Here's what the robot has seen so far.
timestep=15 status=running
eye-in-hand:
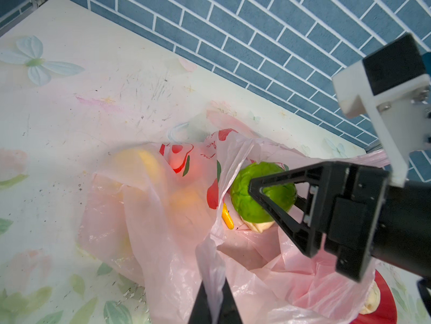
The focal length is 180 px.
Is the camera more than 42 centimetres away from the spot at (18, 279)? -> no
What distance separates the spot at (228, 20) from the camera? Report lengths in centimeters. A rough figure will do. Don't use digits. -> fifty centimetres
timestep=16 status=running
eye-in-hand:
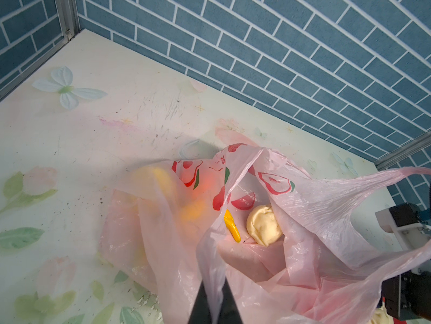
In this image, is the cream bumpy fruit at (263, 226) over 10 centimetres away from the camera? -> yes
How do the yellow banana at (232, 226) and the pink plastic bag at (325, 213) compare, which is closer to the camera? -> the pink plastic bag
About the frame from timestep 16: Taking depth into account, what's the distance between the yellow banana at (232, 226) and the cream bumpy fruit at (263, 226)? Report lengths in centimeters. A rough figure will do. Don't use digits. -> five centimetres
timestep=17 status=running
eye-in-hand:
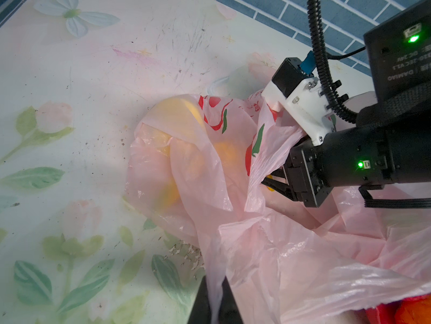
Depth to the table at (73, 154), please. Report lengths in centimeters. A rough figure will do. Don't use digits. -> twenty-three centimetres
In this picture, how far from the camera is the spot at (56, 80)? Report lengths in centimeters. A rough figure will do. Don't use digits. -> twenty-six centimetres
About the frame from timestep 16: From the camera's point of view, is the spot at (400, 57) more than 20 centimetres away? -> yes
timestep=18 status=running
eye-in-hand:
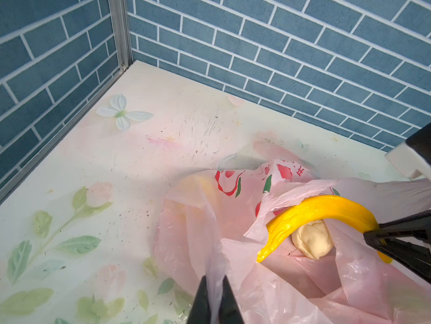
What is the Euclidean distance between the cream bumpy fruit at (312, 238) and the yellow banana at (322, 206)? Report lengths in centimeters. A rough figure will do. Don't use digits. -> nine centimetres
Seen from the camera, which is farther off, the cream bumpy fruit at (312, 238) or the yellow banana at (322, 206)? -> the cream bumpy fruit
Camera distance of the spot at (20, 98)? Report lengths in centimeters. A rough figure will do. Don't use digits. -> thirty-one centimetres
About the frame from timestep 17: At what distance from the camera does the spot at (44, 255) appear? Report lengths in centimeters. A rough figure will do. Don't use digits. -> eighteen centimetres
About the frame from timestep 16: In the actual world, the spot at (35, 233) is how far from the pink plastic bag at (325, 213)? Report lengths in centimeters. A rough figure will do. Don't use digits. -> forty centimetres
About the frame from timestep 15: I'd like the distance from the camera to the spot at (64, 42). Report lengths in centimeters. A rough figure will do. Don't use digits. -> thirty-eight centimetres
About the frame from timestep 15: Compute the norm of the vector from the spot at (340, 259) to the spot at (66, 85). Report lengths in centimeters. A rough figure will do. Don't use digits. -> forty-five centimetres
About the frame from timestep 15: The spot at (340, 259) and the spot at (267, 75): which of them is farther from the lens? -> the spot at (267, 75)
